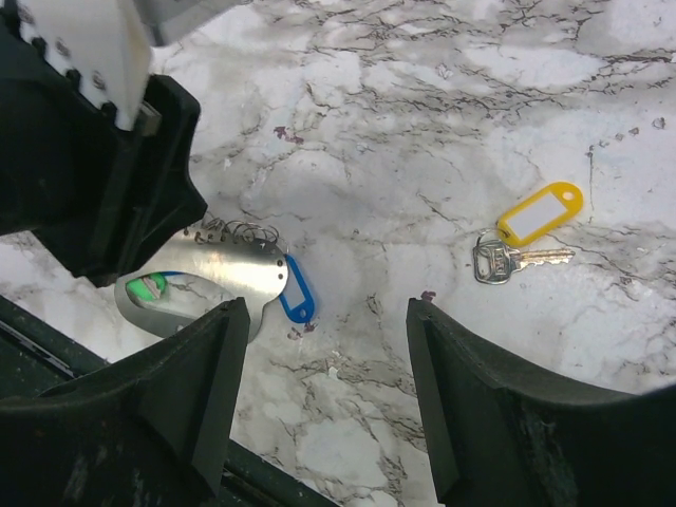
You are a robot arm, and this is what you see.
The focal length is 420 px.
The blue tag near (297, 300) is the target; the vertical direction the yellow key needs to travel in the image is down.
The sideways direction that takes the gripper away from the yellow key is left.
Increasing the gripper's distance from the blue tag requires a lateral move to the right.
